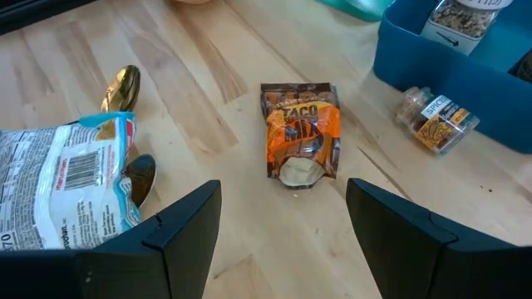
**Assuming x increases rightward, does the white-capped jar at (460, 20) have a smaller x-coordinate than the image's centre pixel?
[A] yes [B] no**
[B]

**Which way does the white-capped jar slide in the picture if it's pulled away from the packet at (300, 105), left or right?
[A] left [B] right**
[B]

